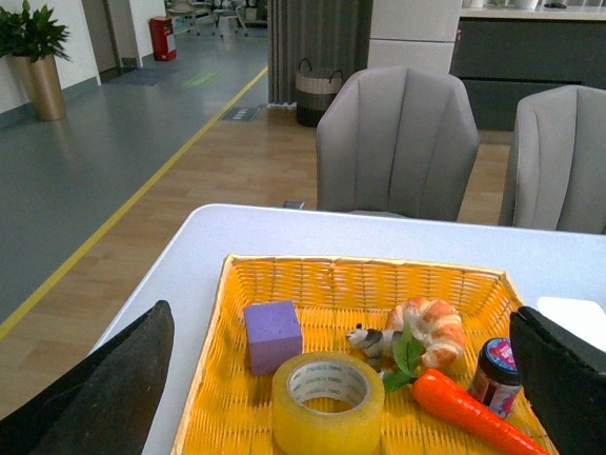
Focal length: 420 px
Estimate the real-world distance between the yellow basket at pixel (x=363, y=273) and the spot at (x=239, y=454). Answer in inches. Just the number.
10.7
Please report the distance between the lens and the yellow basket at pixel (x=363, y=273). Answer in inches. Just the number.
22.5
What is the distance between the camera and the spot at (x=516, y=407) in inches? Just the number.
17.9
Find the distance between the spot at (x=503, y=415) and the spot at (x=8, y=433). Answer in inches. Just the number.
19.1
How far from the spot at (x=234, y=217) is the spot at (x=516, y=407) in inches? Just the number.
22.8
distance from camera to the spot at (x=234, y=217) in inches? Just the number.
33.3
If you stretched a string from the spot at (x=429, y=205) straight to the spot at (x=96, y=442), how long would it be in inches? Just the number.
42.3
